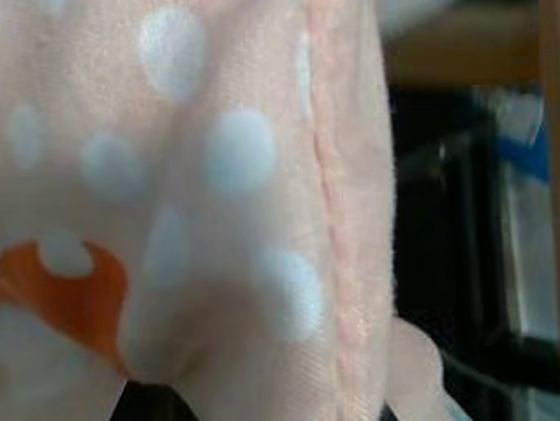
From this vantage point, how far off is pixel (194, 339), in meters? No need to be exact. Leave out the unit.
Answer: 0.07
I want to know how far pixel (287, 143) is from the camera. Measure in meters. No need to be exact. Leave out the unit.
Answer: 0.06
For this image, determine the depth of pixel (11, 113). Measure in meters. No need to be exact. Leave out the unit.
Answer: 0.07
